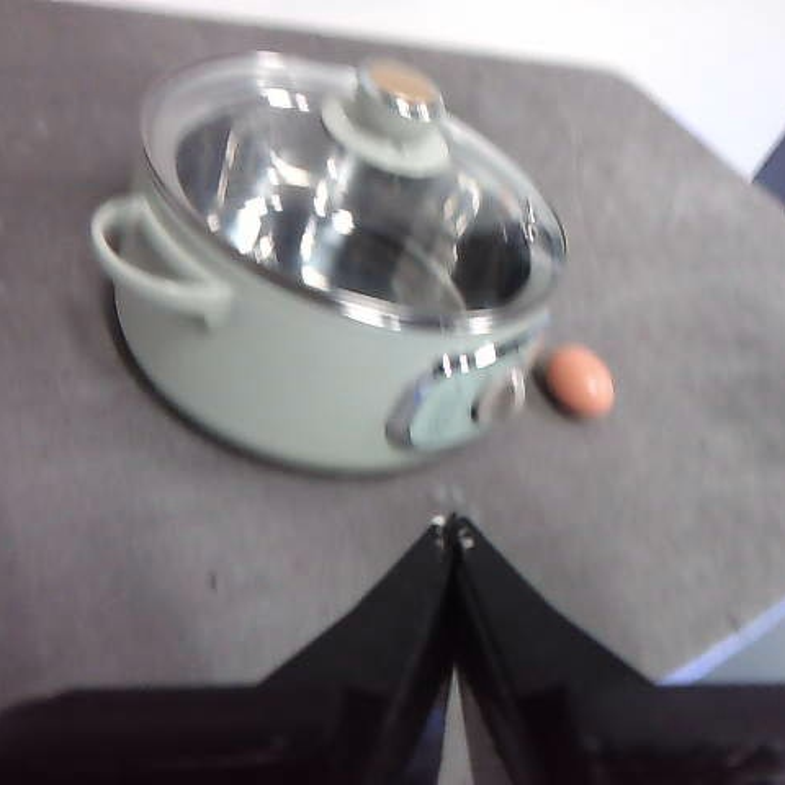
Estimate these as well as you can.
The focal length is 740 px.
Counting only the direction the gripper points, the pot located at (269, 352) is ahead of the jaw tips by 219 millimeters.
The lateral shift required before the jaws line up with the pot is 86 millimeters to the left.
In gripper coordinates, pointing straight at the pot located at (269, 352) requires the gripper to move down.
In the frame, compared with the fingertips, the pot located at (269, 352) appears higher.
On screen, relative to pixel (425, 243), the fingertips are lower.
